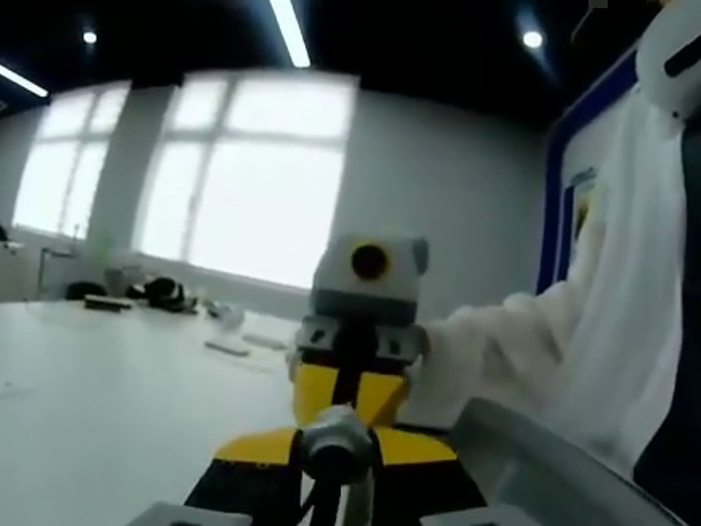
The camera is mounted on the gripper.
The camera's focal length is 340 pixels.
I need to know which of the spot at pixel (452,137) and the spot at pixel (375,245) is farther from the camera. spot at pixel (452,137)
I need to know which of the spot at pixel (306,211) and the spot at pixel (192,316) is farther from the camera. spot at pixel (306,211)
I need to know which of the spot at pixel (219,423) and the spot at pixel (377,148) is farther from the camera. spot at pixel (377,148)
i need the depth for the spot at pixel (312,232)
Answer in m. Leave out the unit. 2.40
Say how far the spot at pixel (219,423) is from the spot at pixel (452,137). Answer in m. Leave out the unit. 2.45
How far would I have to move to get from the spot at pixel (375,245) to the spot at pixel (312,232) in a straight line (m)? Leave out the unit. 2.19
